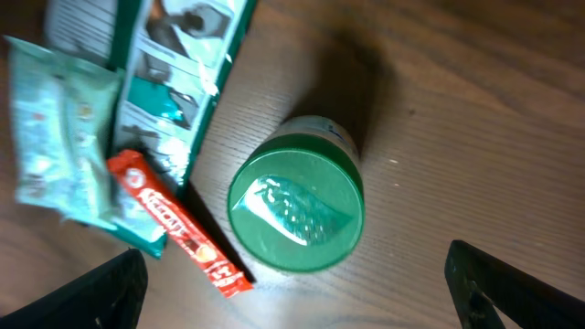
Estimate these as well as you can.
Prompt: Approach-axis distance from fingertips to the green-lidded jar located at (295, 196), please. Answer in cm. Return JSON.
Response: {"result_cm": 4.6}

